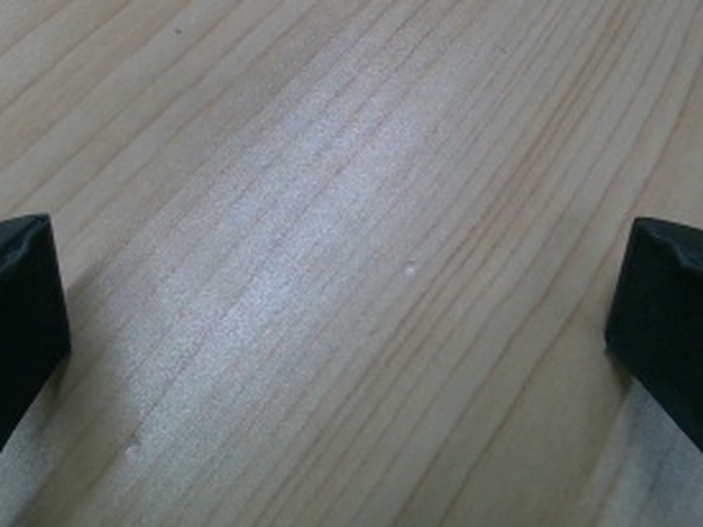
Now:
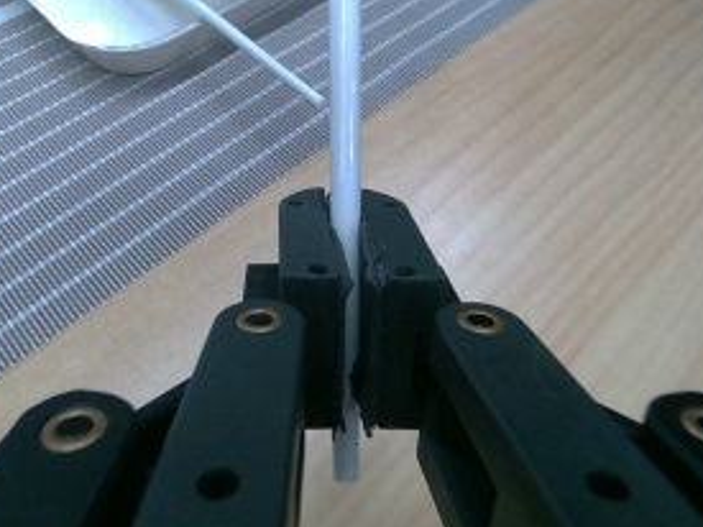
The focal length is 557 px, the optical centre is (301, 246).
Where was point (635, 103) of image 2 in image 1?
out of view
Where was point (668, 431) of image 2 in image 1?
on the gripper
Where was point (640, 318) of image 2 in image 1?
[478, 65]
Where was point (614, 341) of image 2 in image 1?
[439, 100]
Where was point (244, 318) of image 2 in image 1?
on the gripper
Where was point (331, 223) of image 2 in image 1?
moved
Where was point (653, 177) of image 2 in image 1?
out of view
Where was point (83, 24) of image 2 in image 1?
out of view
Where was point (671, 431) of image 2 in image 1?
on the gripper
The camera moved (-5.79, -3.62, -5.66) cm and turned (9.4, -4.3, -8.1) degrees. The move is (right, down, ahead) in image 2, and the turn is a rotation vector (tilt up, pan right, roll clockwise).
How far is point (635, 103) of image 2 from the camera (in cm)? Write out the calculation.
Match in image 1: out of view, so can't triangulate
Estimated depth ≈ 22.9 cm
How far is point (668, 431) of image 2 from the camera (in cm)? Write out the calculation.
Match in image 1: it moves with the camera, so can't triangulate
Estimated depth ≈ 5.9 cm
